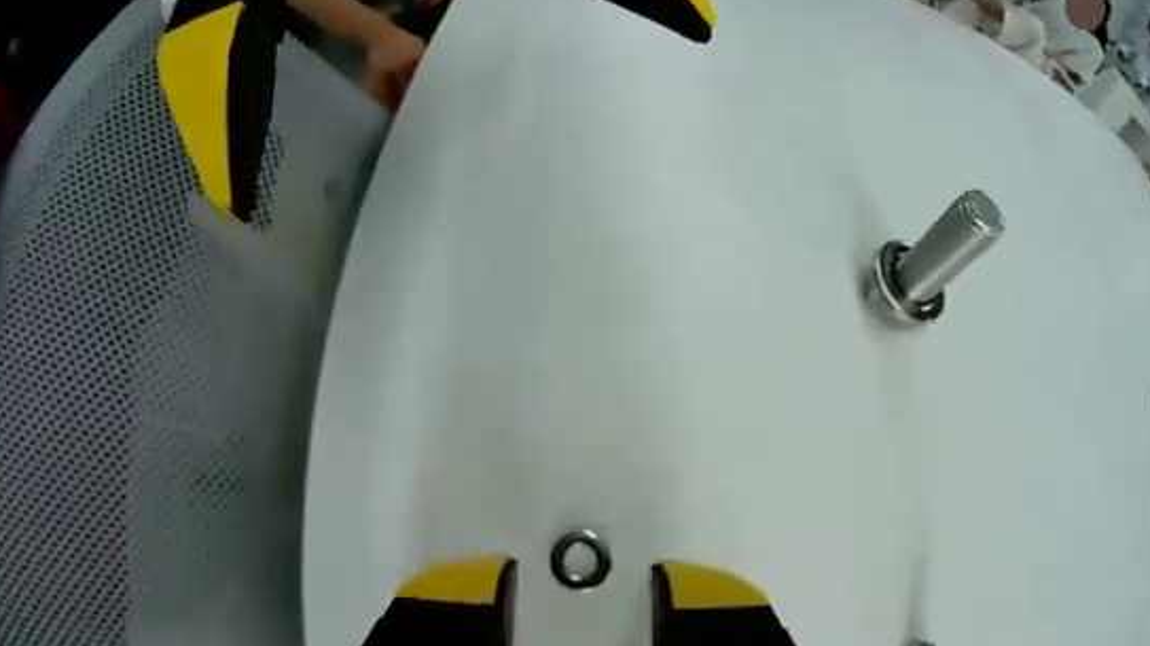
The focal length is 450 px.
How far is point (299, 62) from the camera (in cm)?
15.6
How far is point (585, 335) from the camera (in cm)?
15.6
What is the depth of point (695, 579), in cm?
8.9
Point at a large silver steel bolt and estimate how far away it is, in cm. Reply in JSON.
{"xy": [909, 276], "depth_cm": 12.6}
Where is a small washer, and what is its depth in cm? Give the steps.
Location: (587, 545)
Opposite edges: (551, 559), (611, 559)
Span in pixels = 611 - 551 = 60 px
Real span ≈ 1.9 cm
Depth = focal length · real span / span in pixels = 450 · 1.9 / 60 = 14.2 cm
